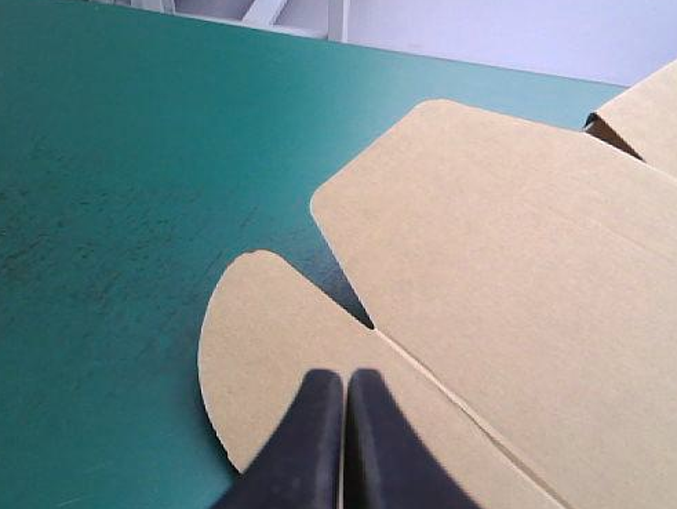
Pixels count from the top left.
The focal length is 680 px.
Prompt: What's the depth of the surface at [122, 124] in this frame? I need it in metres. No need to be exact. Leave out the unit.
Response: 0.57

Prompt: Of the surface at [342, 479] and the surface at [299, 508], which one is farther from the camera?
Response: surface at [342, 479]

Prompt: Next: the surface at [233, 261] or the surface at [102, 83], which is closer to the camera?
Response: surface at [233, 261]

